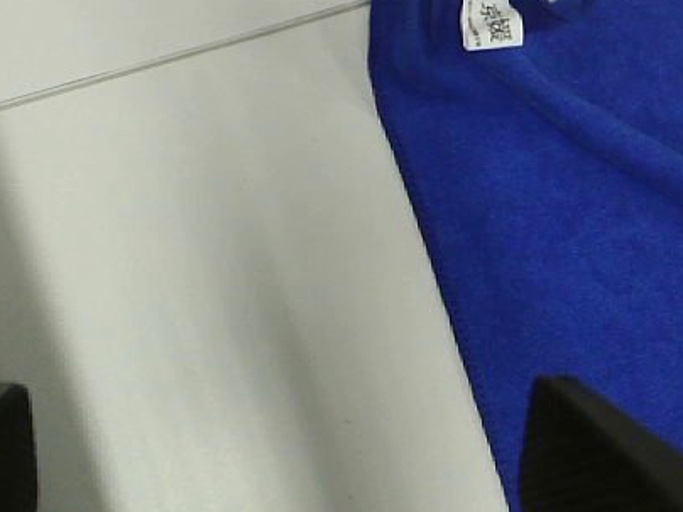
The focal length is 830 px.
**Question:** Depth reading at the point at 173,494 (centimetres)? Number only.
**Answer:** 36.7

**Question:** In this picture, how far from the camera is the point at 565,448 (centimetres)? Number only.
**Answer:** 11.0

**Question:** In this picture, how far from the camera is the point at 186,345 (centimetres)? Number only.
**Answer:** 37.7

